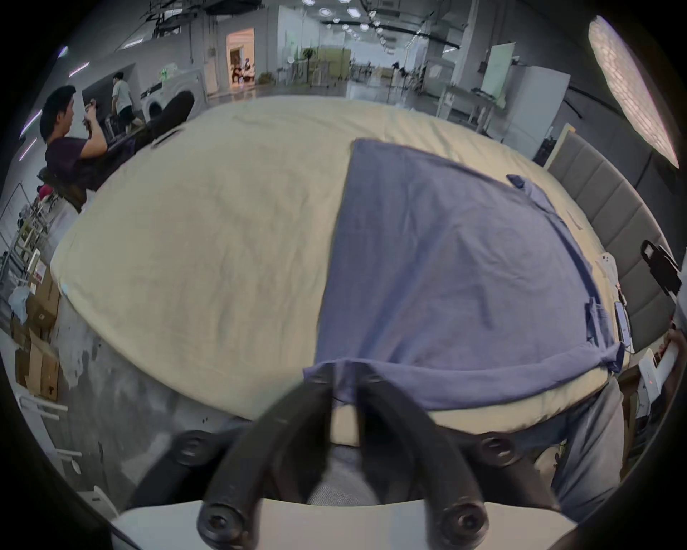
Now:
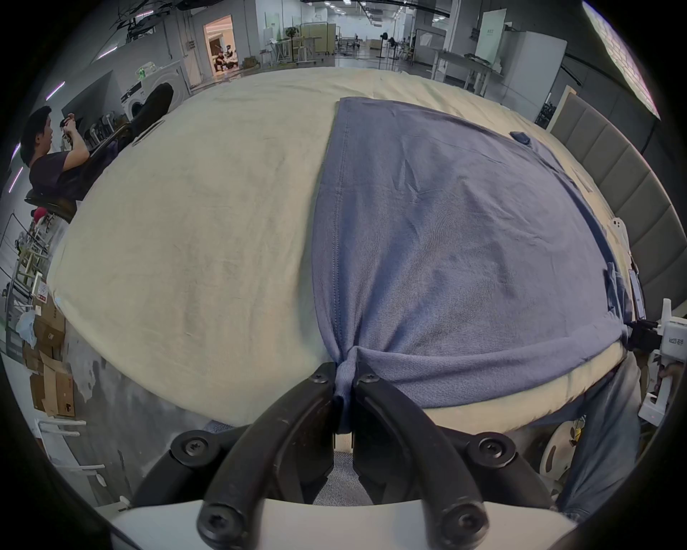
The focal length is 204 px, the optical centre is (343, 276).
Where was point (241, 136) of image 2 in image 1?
[266, 166]
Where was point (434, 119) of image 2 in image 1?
[437, 165]
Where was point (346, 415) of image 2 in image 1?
moved
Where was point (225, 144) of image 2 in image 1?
[251, 170]
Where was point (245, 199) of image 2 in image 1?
[275, 230]
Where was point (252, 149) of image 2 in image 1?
[277, 182]
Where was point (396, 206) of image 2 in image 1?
[400, 251]
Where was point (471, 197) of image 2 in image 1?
[462, 243]
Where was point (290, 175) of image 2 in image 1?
[313, 213]
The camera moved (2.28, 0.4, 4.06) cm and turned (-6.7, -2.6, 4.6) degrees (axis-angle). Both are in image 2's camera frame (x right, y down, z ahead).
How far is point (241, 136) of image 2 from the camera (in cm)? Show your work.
Same point in image 1: (266, 166)
Lens distortion: too large to triangulate
Depth by eye ≈ 24.2 cm
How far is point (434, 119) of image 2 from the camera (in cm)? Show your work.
Same point in image 1: (437, 165)
Lens distortion: too large to triangulate
Depth by eye ≈ 28.8 cm
